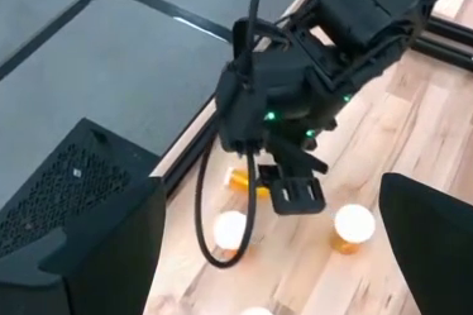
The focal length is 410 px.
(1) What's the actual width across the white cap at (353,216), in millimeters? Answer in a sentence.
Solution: The white cap at (353,216) has a width of 46 millimeters.
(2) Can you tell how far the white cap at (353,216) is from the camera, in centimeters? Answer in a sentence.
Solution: Relative to the camera, the white cap at (353,216) sits at a depth of 47.6 centimeters.
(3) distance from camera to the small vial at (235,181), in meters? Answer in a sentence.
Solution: From the lens, the small vial at (235,181) is about 0.578 meters away.
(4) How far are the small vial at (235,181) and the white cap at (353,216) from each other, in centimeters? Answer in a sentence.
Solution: The distance of the small vial at (235,181) from the white cap at (353,216) is about 17.2 centimeters.
